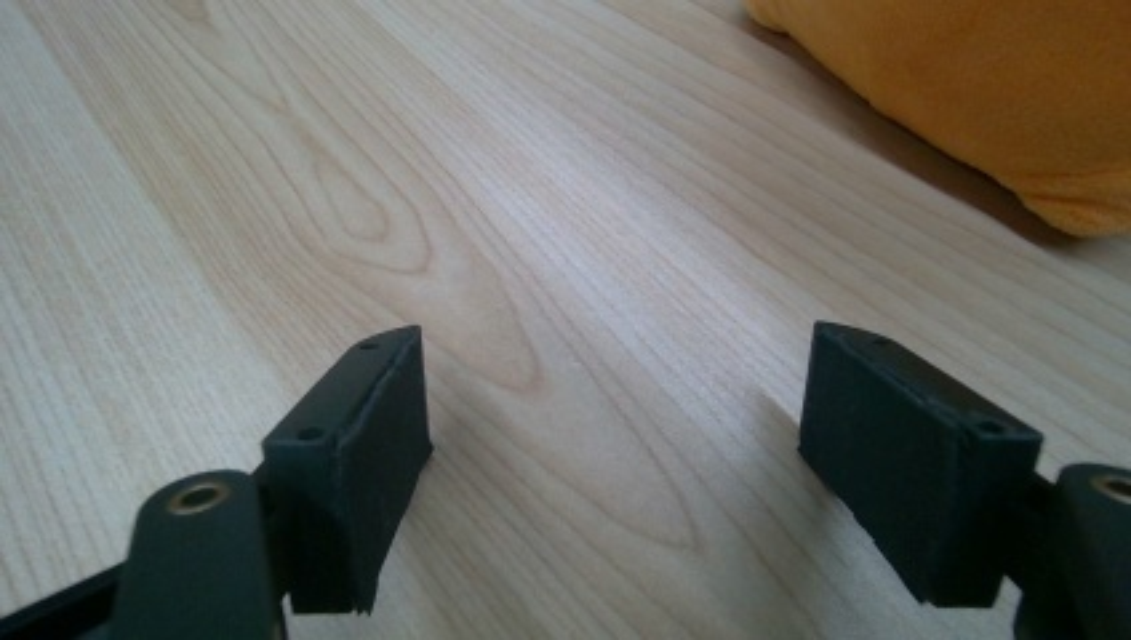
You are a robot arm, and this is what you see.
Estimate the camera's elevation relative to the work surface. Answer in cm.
About 10.1 cm.
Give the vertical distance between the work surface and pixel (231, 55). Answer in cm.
About 0.0 cm.
